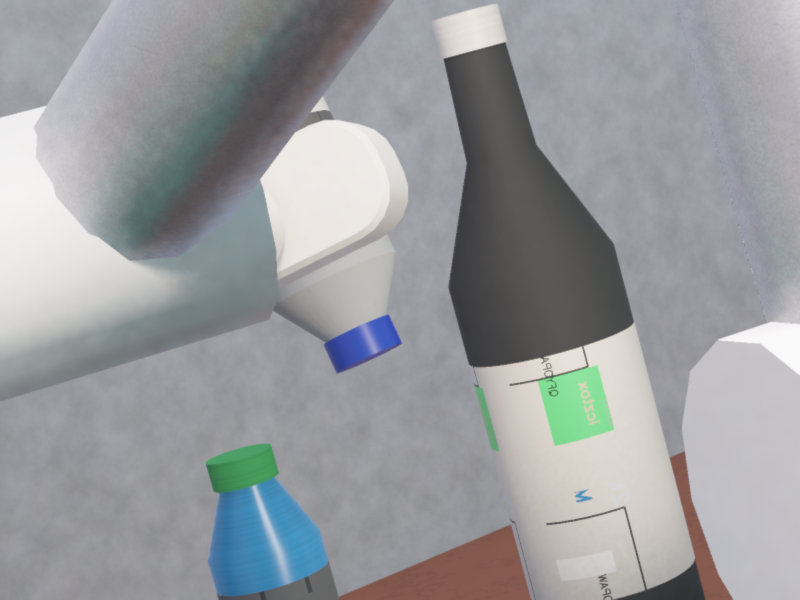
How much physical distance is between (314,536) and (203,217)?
1.111 feet

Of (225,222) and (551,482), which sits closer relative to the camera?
(225,222)

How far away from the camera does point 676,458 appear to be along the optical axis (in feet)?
13.70

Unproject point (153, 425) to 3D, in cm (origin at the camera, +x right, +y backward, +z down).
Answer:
(-43.7, -360.1, 22.2)

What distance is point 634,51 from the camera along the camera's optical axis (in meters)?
4.21

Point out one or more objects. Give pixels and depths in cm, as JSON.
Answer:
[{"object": "bottle", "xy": [555, 353], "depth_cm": 86.8}]

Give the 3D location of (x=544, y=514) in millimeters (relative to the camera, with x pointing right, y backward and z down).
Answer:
(63, -883, 93)

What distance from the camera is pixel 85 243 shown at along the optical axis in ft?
1.89

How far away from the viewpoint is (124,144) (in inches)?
21.91

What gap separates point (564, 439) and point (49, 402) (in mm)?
2716

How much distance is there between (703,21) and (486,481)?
11.661 feet

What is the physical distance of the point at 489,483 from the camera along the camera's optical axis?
3.97 meters

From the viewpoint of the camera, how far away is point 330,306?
0.82m

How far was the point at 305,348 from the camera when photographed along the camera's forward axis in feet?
12.36

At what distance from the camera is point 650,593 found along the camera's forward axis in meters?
0.88

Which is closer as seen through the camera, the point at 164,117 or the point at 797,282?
the point at 797,282

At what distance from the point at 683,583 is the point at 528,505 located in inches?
3.02

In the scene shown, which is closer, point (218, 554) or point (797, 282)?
point (797, 282)
